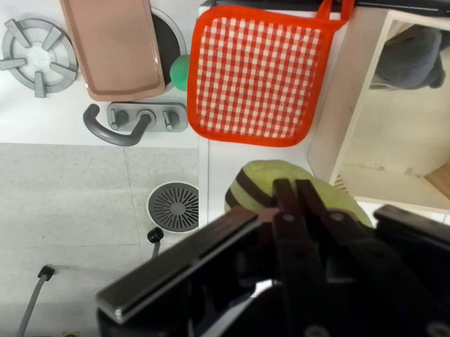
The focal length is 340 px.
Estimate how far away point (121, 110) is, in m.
0.662
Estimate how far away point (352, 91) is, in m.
0.237
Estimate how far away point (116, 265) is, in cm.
147.3
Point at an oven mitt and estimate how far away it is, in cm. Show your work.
Position in the image: (409, 69)
Edge pixels: (406, 89), (421, 26)
Size in pixels = sqrt((421 - 406)^2 + (89 - 26)^2) = 65 px
Physical size ≈ 4.1 cm
Depth = focal length * physical size / size in pixels = 340 * 4.1 / 65 = 21.4 cm
